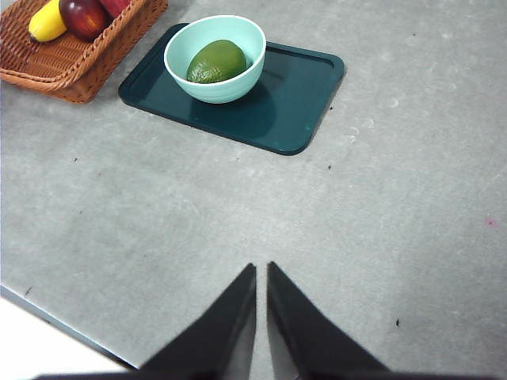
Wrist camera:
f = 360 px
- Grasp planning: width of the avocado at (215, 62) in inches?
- The width of the avocado at (215, 62) is 2.8 inches.
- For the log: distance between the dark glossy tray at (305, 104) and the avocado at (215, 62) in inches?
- The direct distance between the dark glossy tray at (305, 104) and the avocado at (215, 62) works out to 4.6 inches.
